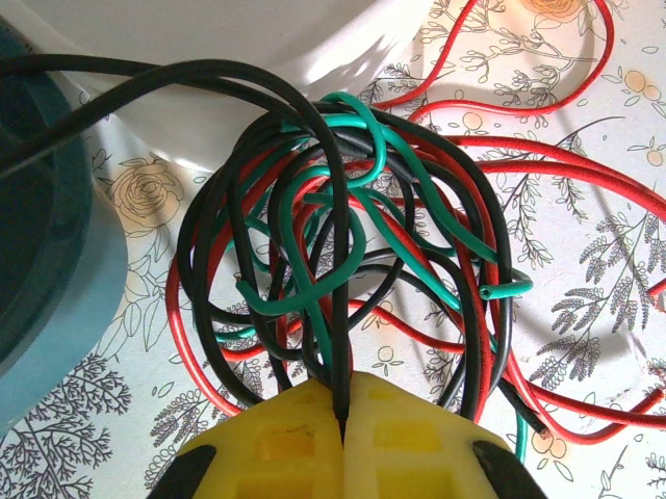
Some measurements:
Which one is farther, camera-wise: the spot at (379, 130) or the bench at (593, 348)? The bench at (593, 348).
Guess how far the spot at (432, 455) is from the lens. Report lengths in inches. 2.4 in.
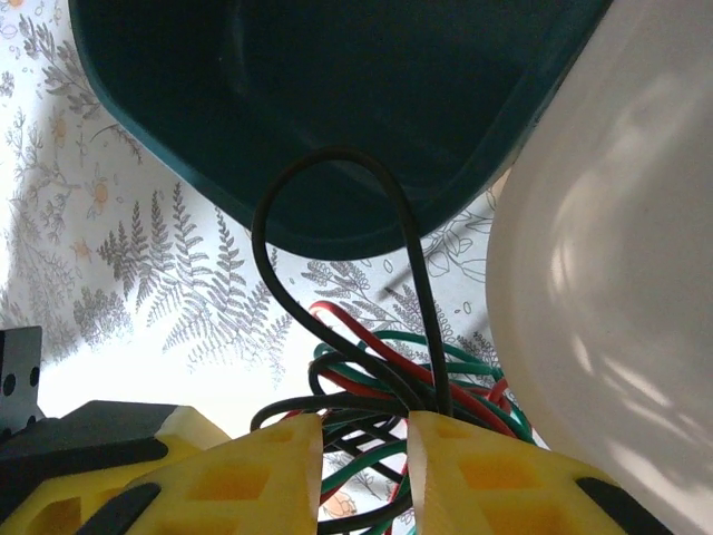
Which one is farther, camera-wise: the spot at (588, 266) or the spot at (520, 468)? The spot at (588, 266).
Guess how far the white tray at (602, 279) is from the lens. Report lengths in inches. 5.3 in.
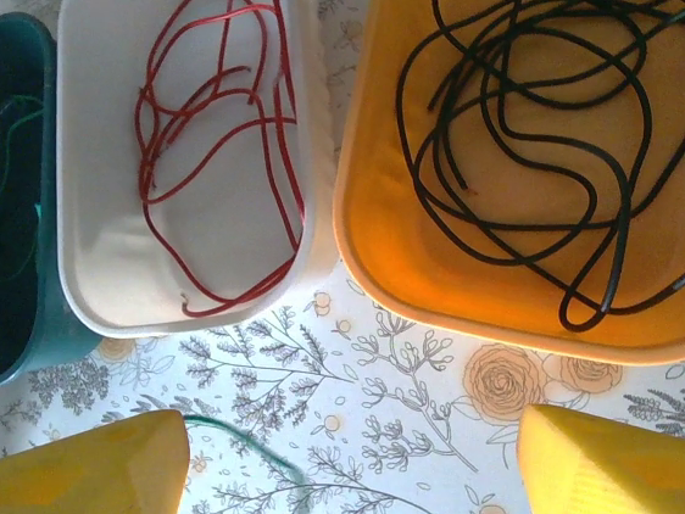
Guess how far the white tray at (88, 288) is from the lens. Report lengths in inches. 10.7 in.
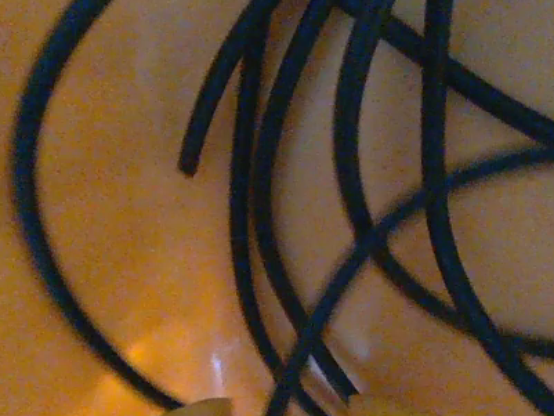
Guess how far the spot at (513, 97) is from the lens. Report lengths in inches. 2.9 in.
